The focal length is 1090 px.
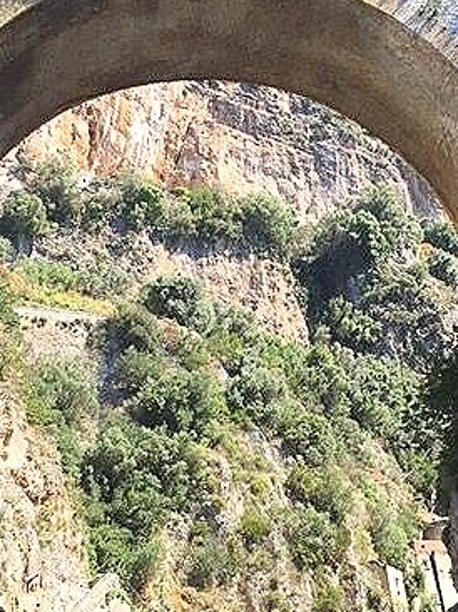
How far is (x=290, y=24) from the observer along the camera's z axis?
1970 cm

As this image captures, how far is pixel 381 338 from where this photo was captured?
5564 cm

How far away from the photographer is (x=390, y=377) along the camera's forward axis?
173 ft

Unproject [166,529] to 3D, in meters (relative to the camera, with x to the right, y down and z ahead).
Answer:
(-2.00, 7.13, 34.57)

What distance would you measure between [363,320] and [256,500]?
2012 centimetres

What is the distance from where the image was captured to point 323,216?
6195cm

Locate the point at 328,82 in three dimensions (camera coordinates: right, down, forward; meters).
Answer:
(1.91, -4.28, 21.00)

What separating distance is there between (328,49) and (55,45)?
16.0 ft

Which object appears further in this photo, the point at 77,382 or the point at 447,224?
the point at 447,224

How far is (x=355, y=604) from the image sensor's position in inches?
1471

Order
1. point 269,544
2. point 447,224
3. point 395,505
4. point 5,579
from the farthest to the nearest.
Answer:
point 447,224
point 395,505
point 269,544
point 5,579

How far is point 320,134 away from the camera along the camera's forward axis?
6452 centimetres

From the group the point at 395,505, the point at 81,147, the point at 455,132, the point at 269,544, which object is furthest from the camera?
the point at 81,147

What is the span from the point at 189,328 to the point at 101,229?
8478 mm

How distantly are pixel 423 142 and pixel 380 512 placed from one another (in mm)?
24426

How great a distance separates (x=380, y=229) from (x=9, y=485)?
34.6 m

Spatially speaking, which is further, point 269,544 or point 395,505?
point 395,505

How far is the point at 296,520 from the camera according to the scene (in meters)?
37.5

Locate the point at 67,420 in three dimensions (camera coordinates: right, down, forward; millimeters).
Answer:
(-5416, 3857, 36696)

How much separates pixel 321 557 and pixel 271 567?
2763mm

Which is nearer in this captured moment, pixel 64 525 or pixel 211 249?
pixel 64 525

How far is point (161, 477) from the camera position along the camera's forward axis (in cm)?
3534

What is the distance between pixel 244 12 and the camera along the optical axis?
772 inches
